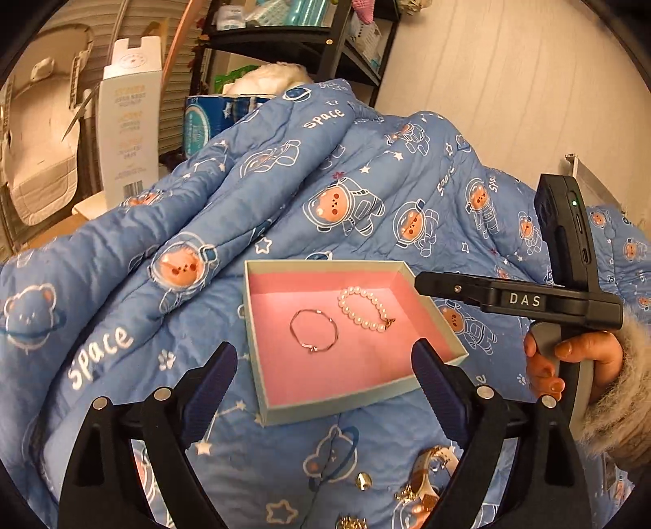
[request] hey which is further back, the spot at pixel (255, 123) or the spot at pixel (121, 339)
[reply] the spot at pixel (255, 123)
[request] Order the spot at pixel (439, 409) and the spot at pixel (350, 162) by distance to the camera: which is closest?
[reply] the spot at pixel (439, 409)
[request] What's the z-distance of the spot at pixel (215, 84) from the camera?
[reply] 1133 mm
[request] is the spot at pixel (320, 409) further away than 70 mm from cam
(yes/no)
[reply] yes
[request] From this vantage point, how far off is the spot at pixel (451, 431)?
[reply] 65 mm
